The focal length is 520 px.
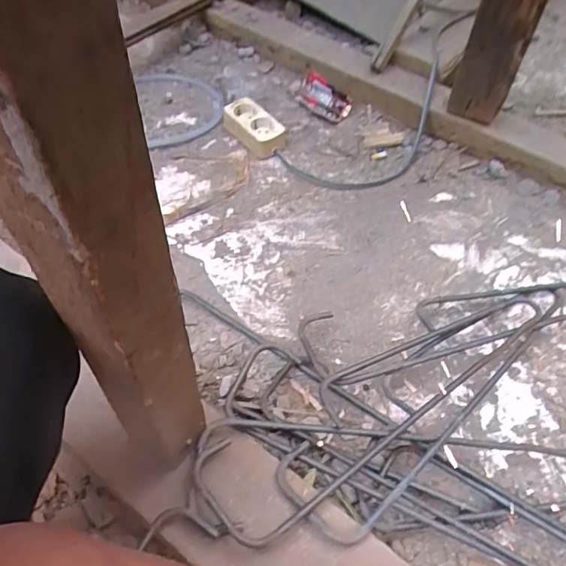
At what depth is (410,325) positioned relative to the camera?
0.66 metres

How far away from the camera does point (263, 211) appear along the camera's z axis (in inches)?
30.06

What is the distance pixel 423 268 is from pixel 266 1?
663 millimetres

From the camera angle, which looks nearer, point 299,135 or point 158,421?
point 158,421

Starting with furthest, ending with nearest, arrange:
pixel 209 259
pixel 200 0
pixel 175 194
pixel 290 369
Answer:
pixel 200 0 > pixel 175 194 > pixel 209 259 > pixel 290 369

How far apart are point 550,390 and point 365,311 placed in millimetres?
230

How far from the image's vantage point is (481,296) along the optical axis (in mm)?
665

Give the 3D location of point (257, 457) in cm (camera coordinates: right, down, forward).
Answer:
(-2.5, 16.6, 49.9)

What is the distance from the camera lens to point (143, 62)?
40.17 inches

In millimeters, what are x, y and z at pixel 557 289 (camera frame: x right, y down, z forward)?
(358, 8, 683)

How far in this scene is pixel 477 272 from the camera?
0.70 metres

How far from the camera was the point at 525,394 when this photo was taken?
604mm

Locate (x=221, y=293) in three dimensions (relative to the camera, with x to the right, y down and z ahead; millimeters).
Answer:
(-80, 14, 688)

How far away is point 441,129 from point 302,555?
64.8cm

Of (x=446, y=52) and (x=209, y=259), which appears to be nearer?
(x=209, y=259)

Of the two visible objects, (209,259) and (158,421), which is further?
(209,259)

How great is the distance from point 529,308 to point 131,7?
89.7cm

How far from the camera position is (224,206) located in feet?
2.53

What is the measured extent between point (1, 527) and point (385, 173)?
2.253 ft

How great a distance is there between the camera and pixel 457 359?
625 mm

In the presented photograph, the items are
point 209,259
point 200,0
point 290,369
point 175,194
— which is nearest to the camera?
point 290,369

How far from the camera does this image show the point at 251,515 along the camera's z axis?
476mm

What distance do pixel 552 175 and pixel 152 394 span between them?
0.67 metres
